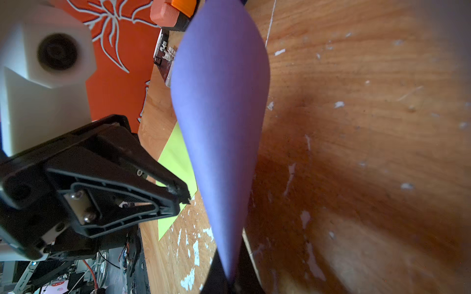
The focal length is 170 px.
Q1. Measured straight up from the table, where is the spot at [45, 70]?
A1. Approximately 13.0 centimetres

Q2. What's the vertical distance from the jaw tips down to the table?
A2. Approximately 3.6 centimetres

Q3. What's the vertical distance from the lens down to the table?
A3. Approximately 10.3 centimetres

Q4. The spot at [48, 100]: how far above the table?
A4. Approximately 13.2 centimetres

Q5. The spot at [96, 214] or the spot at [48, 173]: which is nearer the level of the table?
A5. The spot at [96, 214]

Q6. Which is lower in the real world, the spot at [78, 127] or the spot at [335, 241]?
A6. The spot at [335, 241]

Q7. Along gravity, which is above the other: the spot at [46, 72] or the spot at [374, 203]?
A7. The spot at [46, 72]

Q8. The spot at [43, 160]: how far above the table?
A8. Approximately 12.8 centimetres

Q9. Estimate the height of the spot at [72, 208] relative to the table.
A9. Approximately 11.0 centimetres

